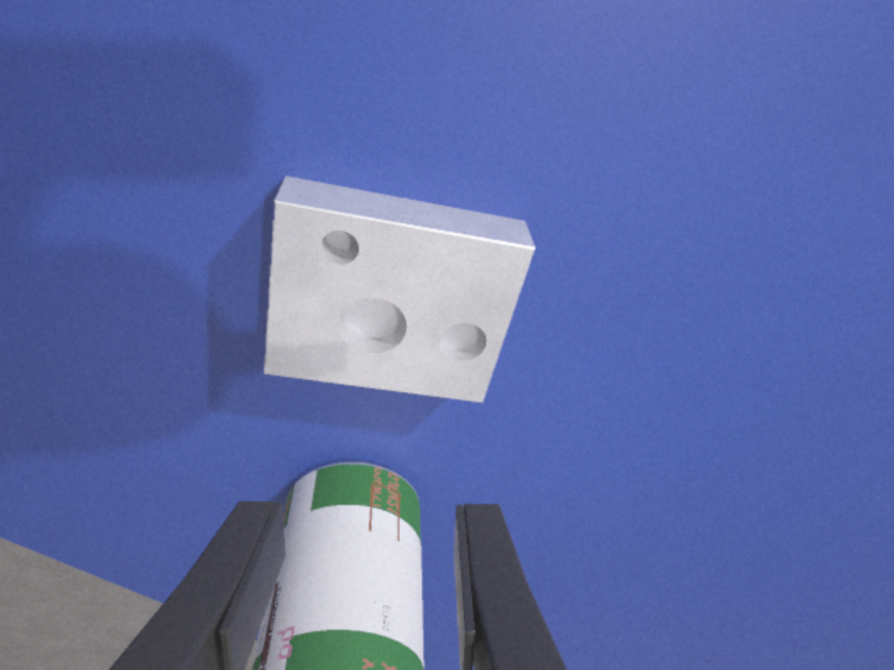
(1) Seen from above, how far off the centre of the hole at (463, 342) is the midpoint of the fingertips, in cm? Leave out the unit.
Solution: 4
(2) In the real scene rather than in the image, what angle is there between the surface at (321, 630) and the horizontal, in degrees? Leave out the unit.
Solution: 90
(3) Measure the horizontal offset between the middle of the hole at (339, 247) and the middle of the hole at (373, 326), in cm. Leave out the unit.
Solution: 3
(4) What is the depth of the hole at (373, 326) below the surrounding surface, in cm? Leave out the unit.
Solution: 1
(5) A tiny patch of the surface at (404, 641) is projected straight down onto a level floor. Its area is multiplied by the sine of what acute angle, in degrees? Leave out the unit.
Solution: 0
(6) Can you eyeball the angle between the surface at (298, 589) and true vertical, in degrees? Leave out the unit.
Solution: 0
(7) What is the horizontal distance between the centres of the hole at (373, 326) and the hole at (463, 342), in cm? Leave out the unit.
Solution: 3
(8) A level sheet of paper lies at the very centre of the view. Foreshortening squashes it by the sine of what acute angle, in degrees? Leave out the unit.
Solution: 55
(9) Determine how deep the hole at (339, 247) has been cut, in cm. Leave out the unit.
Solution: 1
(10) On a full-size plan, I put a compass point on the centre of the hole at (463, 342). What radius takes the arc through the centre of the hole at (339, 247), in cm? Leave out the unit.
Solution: 6
